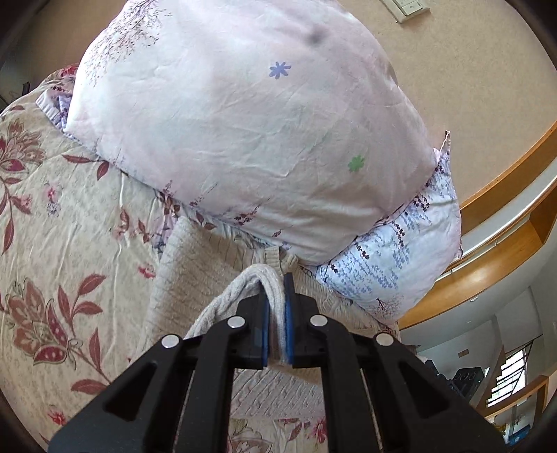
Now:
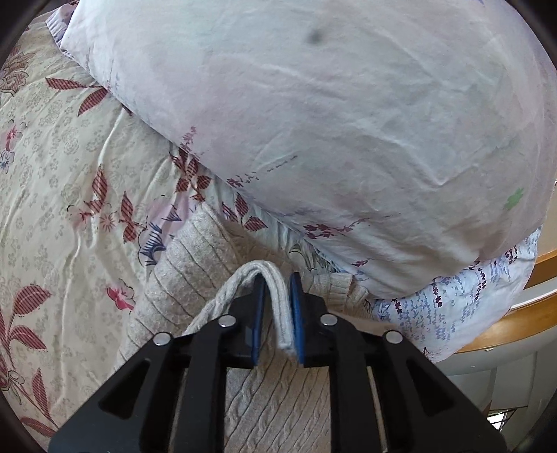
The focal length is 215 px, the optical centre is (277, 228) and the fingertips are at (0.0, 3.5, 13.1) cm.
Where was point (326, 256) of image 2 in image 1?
[256, 237]
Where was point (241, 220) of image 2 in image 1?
[201, 225]
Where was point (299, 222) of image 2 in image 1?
[230, 216]
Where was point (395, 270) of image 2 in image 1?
[301, 233]
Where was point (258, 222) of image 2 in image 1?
[211, 225]
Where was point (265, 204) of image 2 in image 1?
[211, 211]
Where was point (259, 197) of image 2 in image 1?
[207, 208]
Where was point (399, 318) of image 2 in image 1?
[338, 276]
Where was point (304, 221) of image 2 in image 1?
[232, 214]
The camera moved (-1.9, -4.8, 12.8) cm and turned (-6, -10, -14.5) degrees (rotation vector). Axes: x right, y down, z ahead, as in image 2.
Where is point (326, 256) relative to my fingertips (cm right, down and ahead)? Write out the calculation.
Same point in image 1: (256, 237)
Lens distortion: small
With the camera's turn undone = (256, 237) rotated by (6, 10, 14.5) degrees = (295, 214)
Shift in y = 214 − 256 = -42 px
Pixels from centre = 214 − 228 = -14 px
Depth = (focal length × move down − pixels from centre × move ahead) ÷ shift = (215 × (-4.8) − (-14) × 12.8) ÷ (-42) = (-1032 − (-179.2)) ÷ (-42) = -852.8 ÷ (-42) = 20.3 cm
Right of the camera = (x − centre x) × depth ÷ focal length = (326 − 277) × 20.3 ÷ 215 = 4.6 cm
Down from the camera = (y − centre y) × depth ÷ focal length = (256 − 228) × 20.3 ÷ 215 = 2.6 cm
From the fingertips = (right, down, depth) − fingertips = (4.6, 2.6, 20.3) − (0.0, 3.5, 13.1) = (4.6, -0.9, 7.2) cm
Between the fingers? no
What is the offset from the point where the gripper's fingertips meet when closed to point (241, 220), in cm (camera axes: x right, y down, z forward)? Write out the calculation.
Same point in image 1: (201, 225)
Lens distortion: small
With the camera's turn undone = (201, 225) rotated by (6, 10, 14.5) degrees = (246, 189)
Shift in y = 189 − 220 = -31 px
Pixels from centre = 189 − 228 = -39 px
Depth = (focal length × move down − pixels from centre × move ahead) ÷ shift = (215 × (-4.8) − (-39) × 12.8) ÷ (-31) = (-1032 − (-499.2)) ÷ (-31) = -532.8 ÷ (-31) = 17.2 cm
Right of the camera = (x − centre x) × depth ÷ focal length = (241 − 277) × 17.2 ÷ 215 = -2.9 cm
Down from the camera = (y − centre y) × depth ÷ focal length = (220 − 228) × 17.2 ÷ 215 = -0.6 cm
From the fingertips = (right, down, depth) − fingertips = (-2.9, -0.6, 17.2) − (0.0, 3.5, 13.1) = (-2.9, -4.1, 4.1) cm
Between the fingers? no
